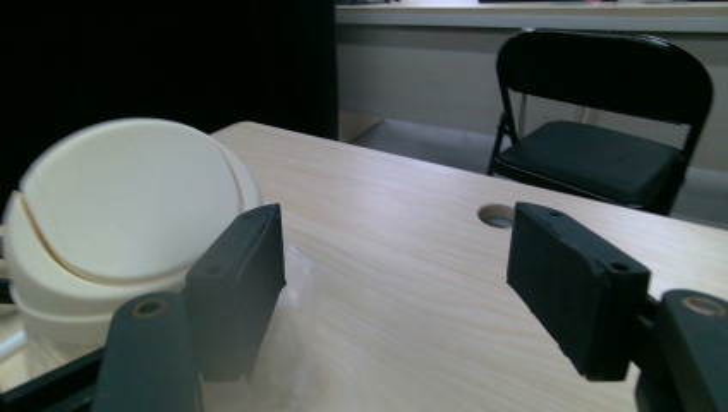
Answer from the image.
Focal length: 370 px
shallower of the surface at 555,55 and the surface at 357,150:
surface at 357,150
range the surface at 347,378 to the surface at 555,55 (inches):
33
distance from the surface at 224,335 to the surface at 364,261 (inches):
12
closer: the surface at 424,26 or the surface at 347,378:
surface at 347,378
camera range to the surface at 224,335 (inches):
3
measured distance the surface at 43,107 to the surface at 357,150 (inches):
42
the surface at 364,261 z-depth (inches):
15
lens-to-surface at 43,107 distance (inches):
43
